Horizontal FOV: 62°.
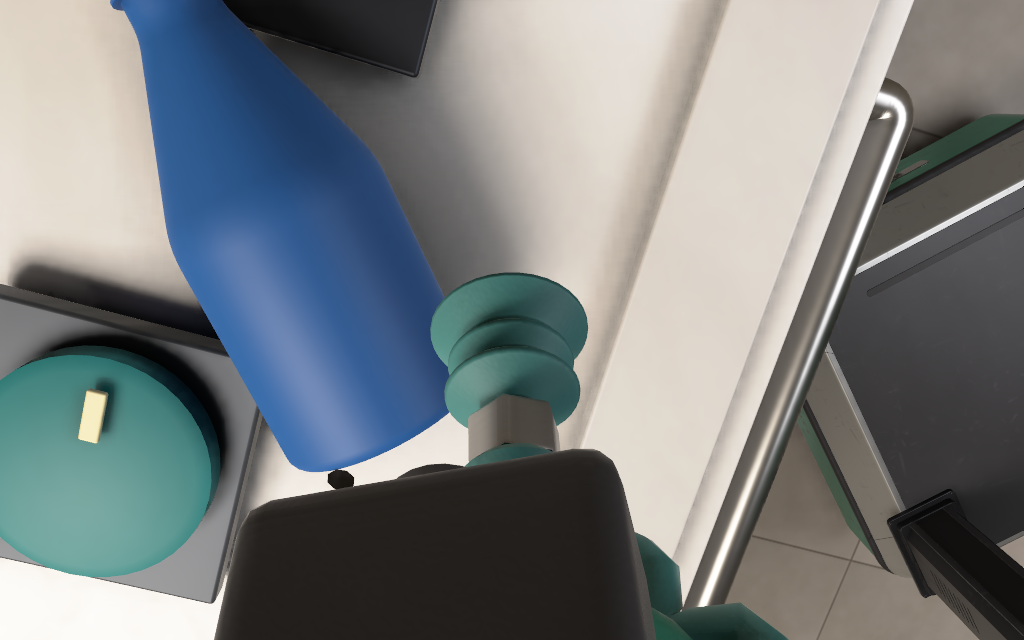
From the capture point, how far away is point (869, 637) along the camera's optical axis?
5.080 ft

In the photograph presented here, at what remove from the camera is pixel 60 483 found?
35.4cm

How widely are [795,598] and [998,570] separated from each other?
0.522m

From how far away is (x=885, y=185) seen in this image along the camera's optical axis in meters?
0.537

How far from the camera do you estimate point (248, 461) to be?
0.375 metres

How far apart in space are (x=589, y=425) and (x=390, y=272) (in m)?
0.127

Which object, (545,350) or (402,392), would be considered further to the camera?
(402,392)

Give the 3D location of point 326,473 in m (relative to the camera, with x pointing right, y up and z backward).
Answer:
(-0.086, -0.071, -0.397)

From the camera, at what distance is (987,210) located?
110.2cm

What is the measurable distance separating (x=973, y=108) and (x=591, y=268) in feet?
3.928

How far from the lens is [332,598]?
2.43 inches

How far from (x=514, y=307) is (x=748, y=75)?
0.851 ft

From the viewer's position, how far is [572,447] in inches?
15.76

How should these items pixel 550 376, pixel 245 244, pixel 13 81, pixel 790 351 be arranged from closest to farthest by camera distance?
pixel 550 376 < pixel 245 244 < pixel 13 81 < pixel 790 351

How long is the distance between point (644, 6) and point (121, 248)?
0.244 meters

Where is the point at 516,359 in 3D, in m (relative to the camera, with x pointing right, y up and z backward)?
(0.001, -0.006, -0.119)

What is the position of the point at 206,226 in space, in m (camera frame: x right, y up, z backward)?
(-0.103, 0.031, -0.287)

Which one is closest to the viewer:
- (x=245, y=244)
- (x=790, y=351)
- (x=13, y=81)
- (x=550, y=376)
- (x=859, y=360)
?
(x=550, y=376)

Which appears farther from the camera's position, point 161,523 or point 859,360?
point 859,360

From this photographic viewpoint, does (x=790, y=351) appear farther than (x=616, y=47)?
Yes

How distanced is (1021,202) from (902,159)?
0.840 ft

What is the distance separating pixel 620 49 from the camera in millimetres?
356

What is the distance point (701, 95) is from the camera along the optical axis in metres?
0.348
